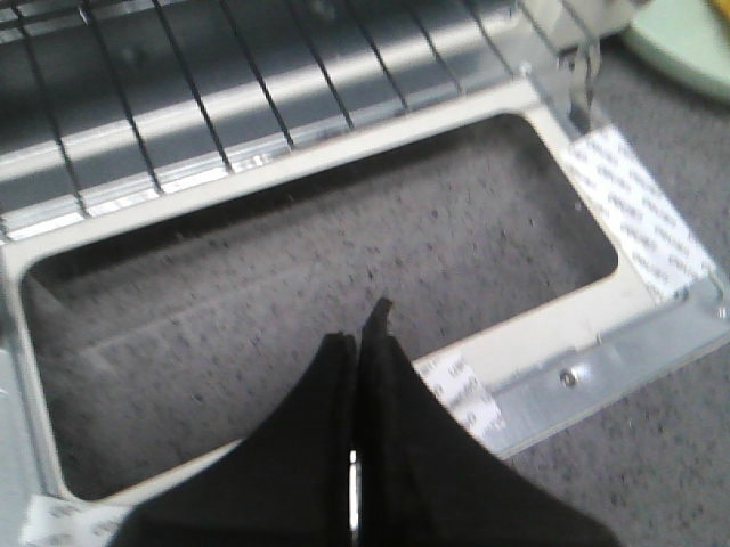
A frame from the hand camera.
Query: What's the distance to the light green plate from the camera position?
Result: about 13.5 in
